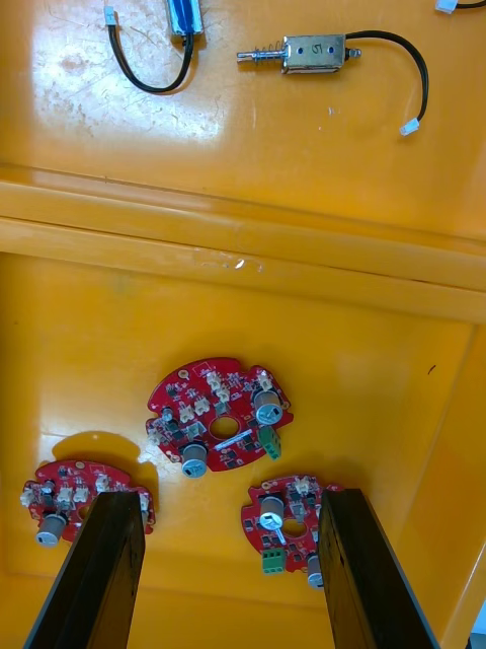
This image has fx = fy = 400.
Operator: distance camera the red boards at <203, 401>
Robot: The camera is 25.0 centimeters from the red boards at <203, 401>.
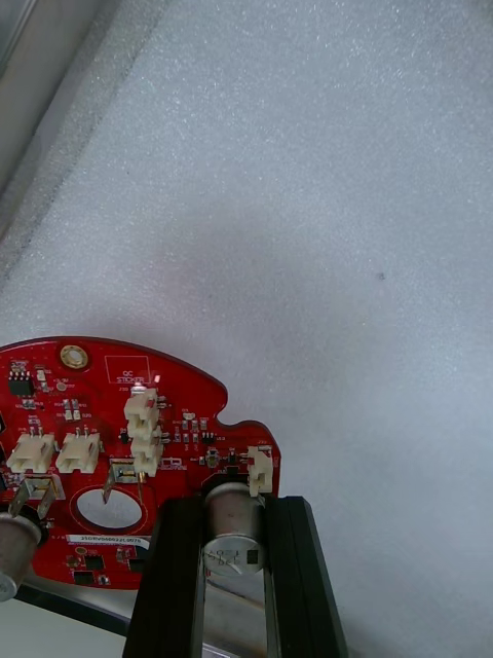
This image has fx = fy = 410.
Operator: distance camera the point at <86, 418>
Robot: The camera is 10.1 centimeters from the point at <86, 418>.
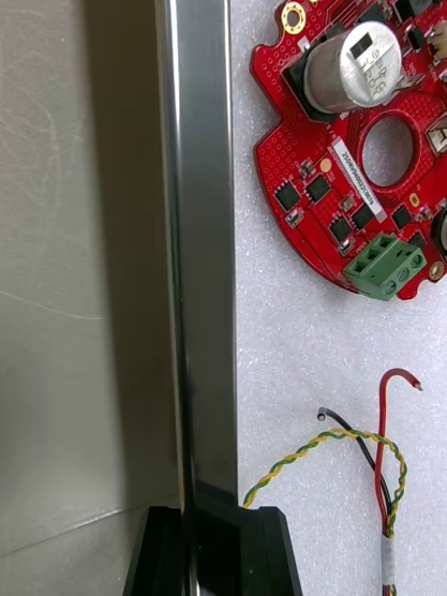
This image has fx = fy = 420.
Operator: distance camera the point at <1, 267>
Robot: The camera is 8.8 centimeters from the point at <1, 267>.
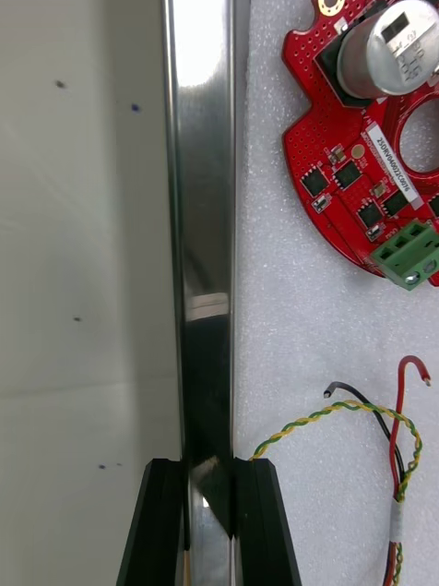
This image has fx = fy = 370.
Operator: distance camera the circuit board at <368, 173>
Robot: The camera is 14.0 centimeters from the circuit board at <368, 173>.
